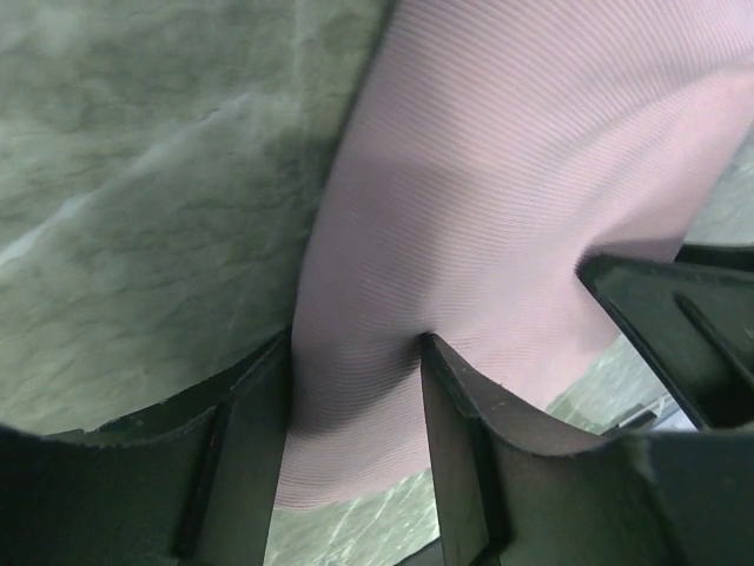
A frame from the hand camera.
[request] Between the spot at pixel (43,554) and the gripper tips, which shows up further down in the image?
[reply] The spot at pixel (43,554).
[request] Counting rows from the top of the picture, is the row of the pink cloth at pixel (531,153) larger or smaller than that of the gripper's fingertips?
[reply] Smaller.
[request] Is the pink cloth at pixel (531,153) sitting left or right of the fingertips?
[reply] right
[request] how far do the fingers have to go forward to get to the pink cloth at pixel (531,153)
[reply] About 3.1 cm.
